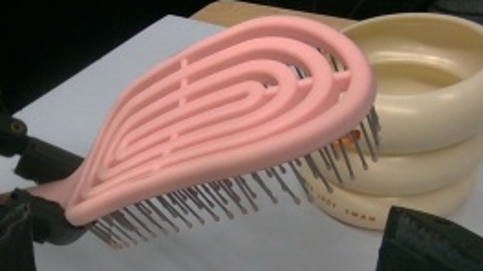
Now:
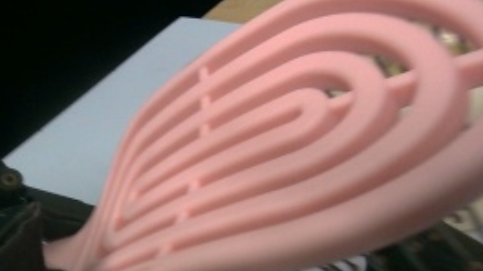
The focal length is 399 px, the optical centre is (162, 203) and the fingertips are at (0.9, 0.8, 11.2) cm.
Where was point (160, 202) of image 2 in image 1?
[148, 146]
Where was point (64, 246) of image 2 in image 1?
[58, 185]
